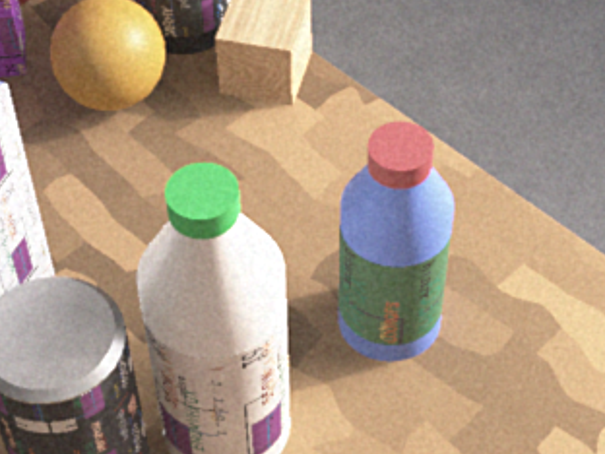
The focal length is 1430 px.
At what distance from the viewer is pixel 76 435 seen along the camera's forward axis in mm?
616

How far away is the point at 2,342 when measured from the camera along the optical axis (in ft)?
1.989

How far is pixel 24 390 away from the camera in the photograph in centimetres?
59.2

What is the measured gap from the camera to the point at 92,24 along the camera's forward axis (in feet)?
2.658

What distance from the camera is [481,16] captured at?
2199mm

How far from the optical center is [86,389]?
59.5 cm

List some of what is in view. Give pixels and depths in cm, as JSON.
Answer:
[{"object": "can", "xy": [64, 398], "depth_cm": 59.3}]
